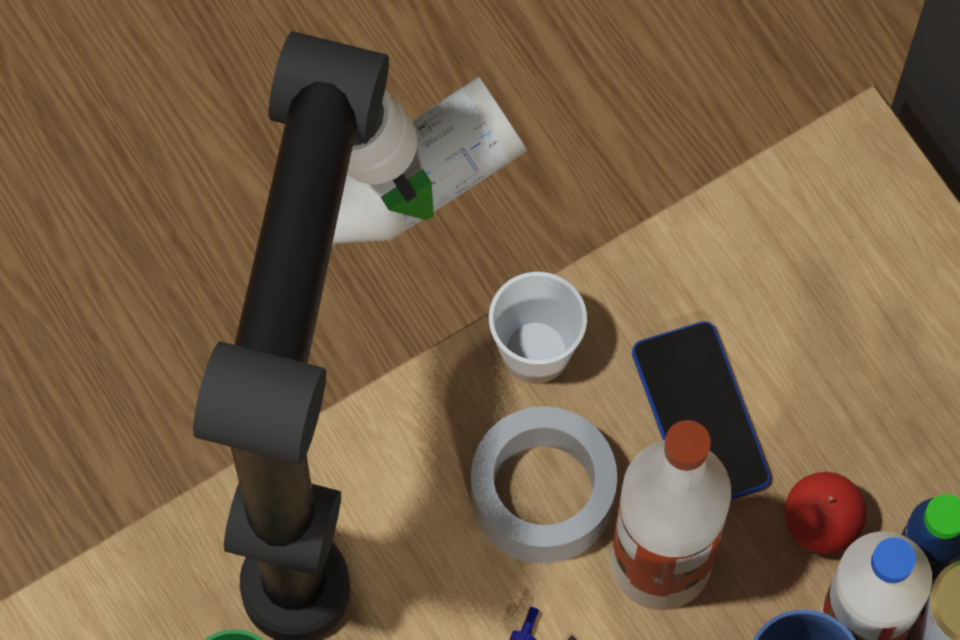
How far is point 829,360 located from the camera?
96.92 inches

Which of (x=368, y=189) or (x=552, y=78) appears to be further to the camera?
(x=552, y=78)

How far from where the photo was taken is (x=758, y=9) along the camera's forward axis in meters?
3.441

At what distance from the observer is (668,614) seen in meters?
2.394

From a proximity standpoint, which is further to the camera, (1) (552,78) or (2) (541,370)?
(1) (552,78)

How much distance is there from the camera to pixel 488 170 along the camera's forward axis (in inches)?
94.55

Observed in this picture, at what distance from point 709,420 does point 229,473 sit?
368 millimetres

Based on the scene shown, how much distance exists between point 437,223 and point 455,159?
0.972 metres

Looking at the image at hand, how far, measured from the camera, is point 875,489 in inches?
95.57

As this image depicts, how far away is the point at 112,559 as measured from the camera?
2.405 m

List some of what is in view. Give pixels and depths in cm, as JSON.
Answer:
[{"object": "bottle", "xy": [936, 531], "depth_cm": 229.5}, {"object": "phone", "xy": [704, 396], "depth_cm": 244.3}]

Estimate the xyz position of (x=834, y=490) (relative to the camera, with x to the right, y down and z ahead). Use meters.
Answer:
(0.263, 0.127, 2.369)

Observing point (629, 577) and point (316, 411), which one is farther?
point (629, 577)

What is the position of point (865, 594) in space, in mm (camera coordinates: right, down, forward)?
(273, 195, 2264)

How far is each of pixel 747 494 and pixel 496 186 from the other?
100.3 centimetres

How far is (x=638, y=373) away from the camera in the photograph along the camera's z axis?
8.054 ft

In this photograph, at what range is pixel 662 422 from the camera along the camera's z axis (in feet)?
7.991

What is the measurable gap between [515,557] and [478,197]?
39.73 inches
